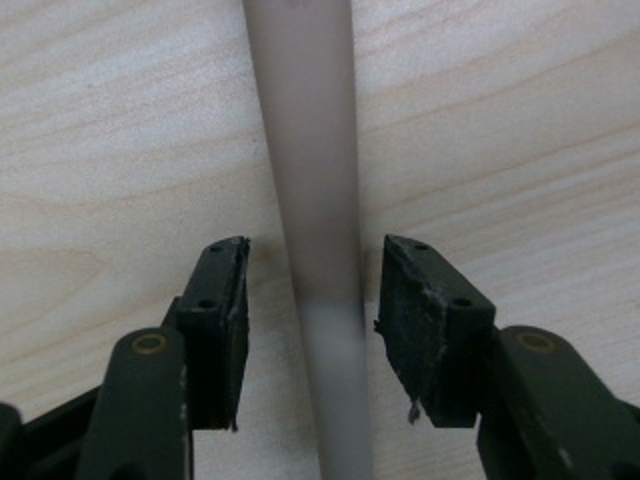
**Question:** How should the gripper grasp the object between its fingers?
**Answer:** Close evenly on both long sides.

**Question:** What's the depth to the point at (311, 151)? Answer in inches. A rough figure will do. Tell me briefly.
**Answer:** 3 inches.

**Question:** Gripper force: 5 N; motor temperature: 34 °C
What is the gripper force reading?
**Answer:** 5 N

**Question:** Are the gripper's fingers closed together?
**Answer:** No, there is a gap between them.

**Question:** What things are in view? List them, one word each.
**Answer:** Gripper, rod, surface

